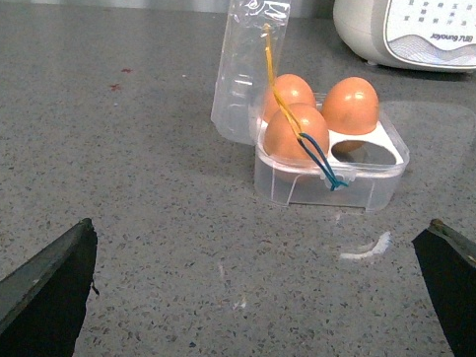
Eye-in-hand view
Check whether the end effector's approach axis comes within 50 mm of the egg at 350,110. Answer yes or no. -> No.
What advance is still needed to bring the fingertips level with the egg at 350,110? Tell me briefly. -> About 179 mm, forward only.
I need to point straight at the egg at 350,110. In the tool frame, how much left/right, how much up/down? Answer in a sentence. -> Go 84 mm right and 46 mm down.
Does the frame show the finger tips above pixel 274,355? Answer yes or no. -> Yes.
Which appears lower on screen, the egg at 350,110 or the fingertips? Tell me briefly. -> In the image, the fingertips appear lower than the egg at 350,110.
